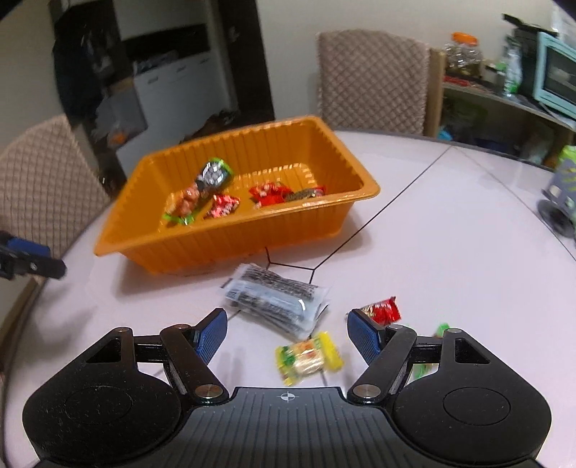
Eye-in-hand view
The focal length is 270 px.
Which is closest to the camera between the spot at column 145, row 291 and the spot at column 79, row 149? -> the spot at column 145, row 291
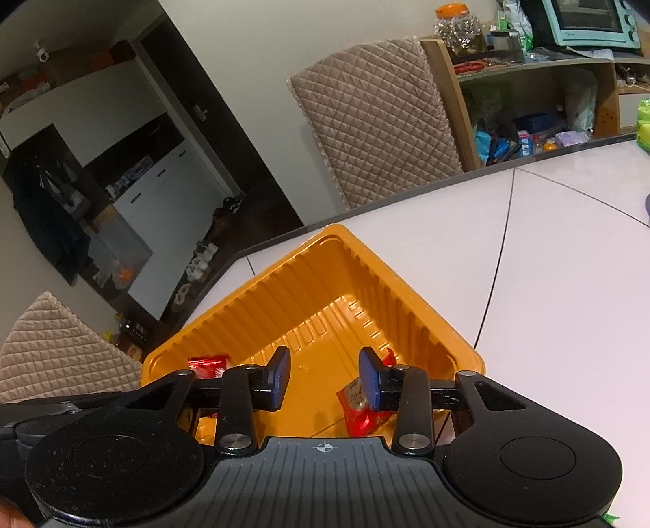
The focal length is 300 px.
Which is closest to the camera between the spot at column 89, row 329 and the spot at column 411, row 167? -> the spot at column 89, row 329
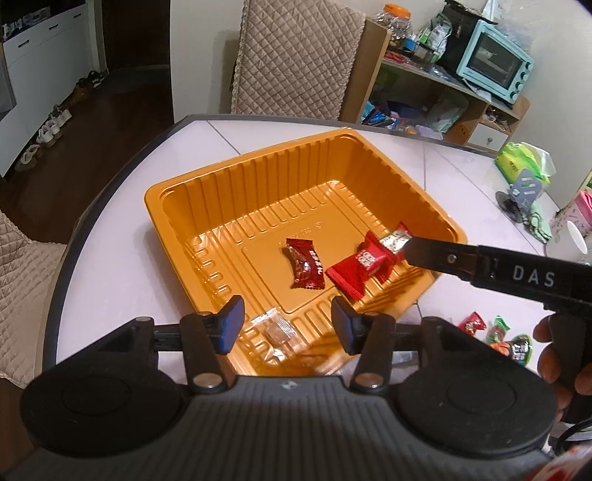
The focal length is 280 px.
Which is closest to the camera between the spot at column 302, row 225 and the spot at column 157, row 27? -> the spot at column 302, row 225
